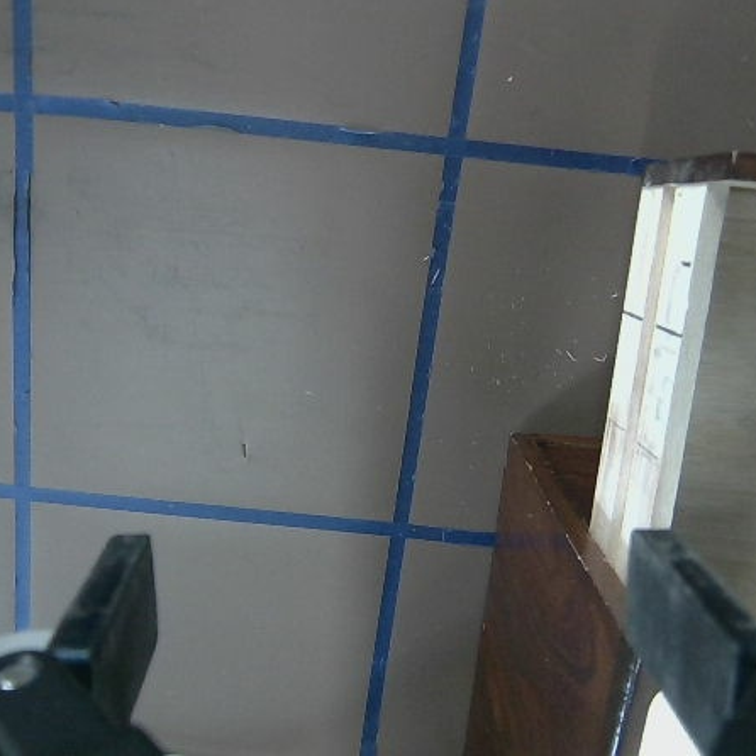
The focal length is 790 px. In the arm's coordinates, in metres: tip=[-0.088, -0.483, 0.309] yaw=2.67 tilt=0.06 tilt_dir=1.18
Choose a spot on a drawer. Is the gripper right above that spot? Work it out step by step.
Drawer: at (728, 368)
Where the gripper would land: (363, 275)
Gap right in the picture ≈ 0.158 m
Gap up in the picture ≈ -0.023 m
Picture right, in the arm's axes = (cos(yaw), sin(yaw)) = (cos(2.67), sin(2.67)) = (-0.891, 0.454)
Picture up, in the arm's axes = (-sin(yaw), cos(yaw)) = (-0.454, -0.891)
Move = gap right · picture right + gap up · picture up = 0.158 · (-0.891, 0.454) + (-0.023) · (-0.454, -0.891) = (-0.130, 0.092) m
Target = tip + move = (-0.088, -0.483) + (-0.130, 0.092) = (-0.218, -0.391) m
Length of the move = √((-0.130)² + 0.092²) = 0.159 m
Lined up (within 0.02 m)? 0.159 ≥ 0.02, so no
